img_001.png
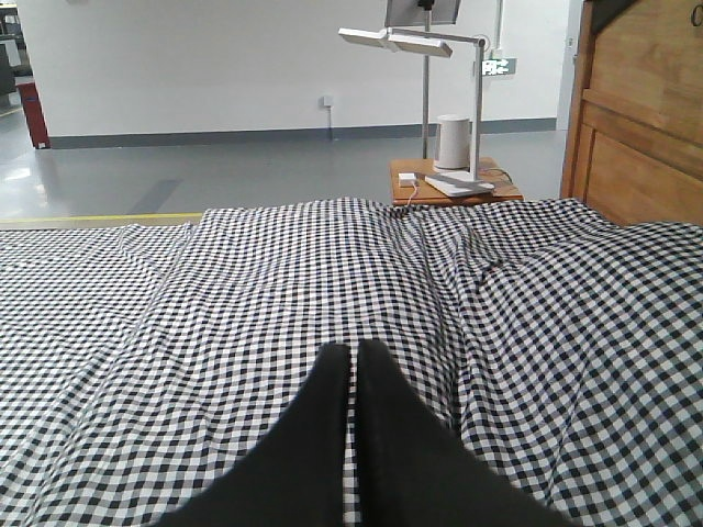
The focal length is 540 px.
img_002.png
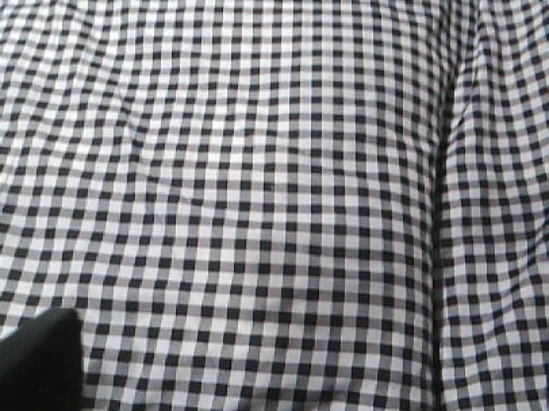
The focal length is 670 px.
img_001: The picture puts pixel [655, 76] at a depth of 1.08 m.
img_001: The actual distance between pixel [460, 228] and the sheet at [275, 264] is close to 0.46 m.
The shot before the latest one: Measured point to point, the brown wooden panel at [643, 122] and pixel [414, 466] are 1.25 m apart.
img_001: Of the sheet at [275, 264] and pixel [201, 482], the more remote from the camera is the sheet at [275, 264].
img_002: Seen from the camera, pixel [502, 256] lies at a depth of 0.65 m.
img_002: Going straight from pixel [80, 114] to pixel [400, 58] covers 0.33 m.
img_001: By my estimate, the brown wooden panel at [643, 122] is 1.13 m from the camera.
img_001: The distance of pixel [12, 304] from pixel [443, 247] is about 0.91 m.
